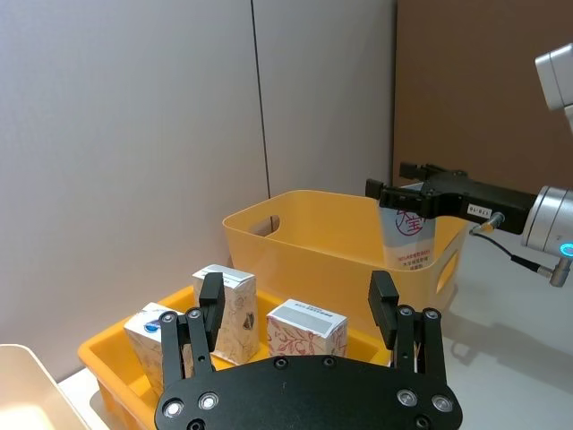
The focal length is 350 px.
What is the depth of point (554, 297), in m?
0.478
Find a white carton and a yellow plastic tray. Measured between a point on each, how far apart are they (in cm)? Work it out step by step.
White carton: pixel (237, 339), depth ≈ 37.6 cm
Yellow plastic tray: pixel (320, 255), depth ≈ 39.1 cm
Difference in the image plane ≈ 12.6 cm
Depth difference = 39.1 − 37.6 = 1.5 cm
Straight-line distance = √(difference in the image plane² + depth difference²) = √(12.6² + 1.5²) = 12.7 cm
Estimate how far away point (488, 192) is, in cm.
32.9
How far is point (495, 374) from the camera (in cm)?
36.5
